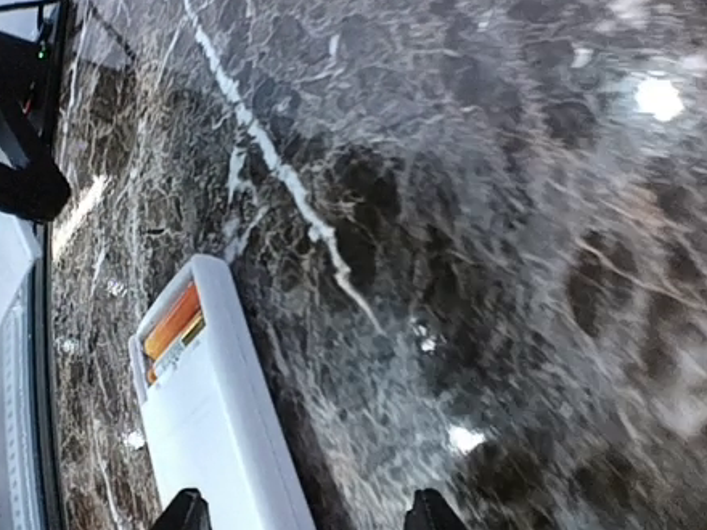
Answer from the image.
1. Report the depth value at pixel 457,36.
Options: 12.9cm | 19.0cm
12.9cm
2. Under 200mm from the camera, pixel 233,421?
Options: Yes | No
Yes
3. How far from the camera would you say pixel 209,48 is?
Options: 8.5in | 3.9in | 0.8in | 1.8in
8.5in
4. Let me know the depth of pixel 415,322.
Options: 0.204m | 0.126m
0.126m
